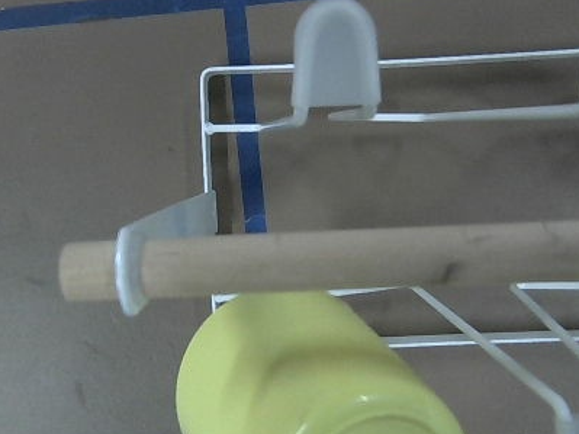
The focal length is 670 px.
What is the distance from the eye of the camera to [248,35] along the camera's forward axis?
0.314 m

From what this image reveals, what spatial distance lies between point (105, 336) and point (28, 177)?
8.4 centimetres

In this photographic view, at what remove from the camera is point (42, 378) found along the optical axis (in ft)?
1.073

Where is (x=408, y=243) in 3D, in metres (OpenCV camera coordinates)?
(0.025, 0.006, 0.144)

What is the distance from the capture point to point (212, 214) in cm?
30.8

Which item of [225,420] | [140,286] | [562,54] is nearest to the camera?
[140,286]

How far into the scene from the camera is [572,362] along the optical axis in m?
0.323

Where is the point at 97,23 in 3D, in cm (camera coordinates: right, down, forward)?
(-9.0, -9.0, 31.4)

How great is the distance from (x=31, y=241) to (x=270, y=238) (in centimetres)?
21.3

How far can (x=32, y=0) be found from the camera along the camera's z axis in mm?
314

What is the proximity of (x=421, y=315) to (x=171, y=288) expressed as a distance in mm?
200

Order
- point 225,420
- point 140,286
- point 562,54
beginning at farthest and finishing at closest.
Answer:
1. point 562,54
2. point 225,420
3. point 140,286

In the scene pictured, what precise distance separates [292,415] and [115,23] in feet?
0.724

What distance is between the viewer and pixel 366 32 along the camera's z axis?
6.13 inches

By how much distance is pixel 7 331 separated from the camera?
1.069 feet

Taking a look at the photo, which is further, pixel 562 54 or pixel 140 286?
pixel 562 54

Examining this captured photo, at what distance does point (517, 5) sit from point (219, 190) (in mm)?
161

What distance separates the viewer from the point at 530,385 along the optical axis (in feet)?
1.063

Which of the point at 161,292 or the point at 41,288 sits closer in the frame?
the point at 161,292

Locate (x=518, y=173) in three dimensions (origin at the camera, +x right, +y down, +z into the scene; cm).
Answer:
(10.7, -2.0, 31.7)

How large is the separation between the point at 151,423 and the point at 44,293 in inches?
3.22

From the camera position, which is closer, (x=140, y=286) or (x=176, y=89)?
(x=140, y=286)

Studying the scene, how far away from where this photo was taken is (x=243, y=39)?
314 mm
